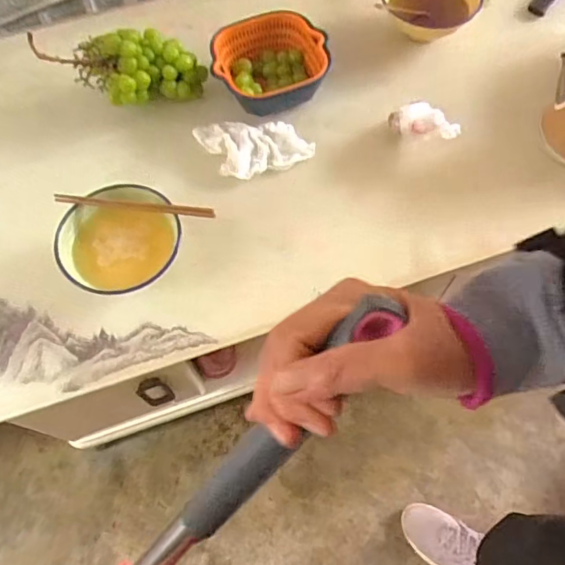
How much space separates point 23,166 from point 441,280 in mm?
710

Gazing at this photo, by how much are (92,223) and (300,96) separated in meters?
0.410

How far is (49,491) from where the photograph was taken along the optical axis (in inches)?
42.07

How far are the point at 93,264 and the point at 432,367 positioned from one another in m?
0.599

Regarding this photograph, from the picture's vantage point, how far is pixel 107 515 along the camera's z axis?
3.426ft

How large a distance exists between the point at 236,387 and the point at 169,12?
2.646ft

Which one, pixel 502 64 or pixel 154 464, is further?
pixel 154 464

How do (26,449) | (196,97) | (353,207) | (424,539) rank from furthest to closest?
(26,449), (424,539), (196,97), (353,207)

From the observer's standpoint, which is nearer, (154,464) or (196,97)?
(196,97)

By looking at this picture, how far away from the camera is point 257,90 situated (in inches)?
33.28

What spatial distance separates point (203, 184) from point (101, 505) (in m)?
0.721

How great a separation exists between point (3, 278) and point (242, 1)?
74.8cm

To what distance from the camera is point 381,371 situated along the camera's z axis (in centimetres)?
21.7

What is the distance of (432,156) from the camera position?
80.0 cm

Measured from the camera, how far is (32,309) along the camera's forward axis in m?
0.728

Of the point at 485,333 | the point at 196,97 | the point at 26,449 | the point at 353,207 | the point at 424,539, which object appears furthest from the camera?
the point at 26,449

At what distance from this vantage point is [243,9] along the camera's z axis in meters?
1.065

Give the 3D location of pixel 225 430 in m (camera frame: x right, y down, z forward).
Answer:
(-0.129, 0.335, 1.126)

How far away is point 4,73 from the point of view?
93.9 cm

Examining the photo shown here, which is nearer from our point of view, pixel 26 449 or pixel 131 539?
pixel 131 539

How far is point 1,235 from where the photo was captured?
0.774 meters

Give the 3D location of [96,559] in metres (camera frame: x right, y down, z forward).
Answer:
(-0.368, 0.549, 0.983)

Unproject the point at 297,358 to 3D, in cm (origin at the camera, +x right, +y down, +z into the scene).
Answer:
(0.7, 3.6, 23.7)
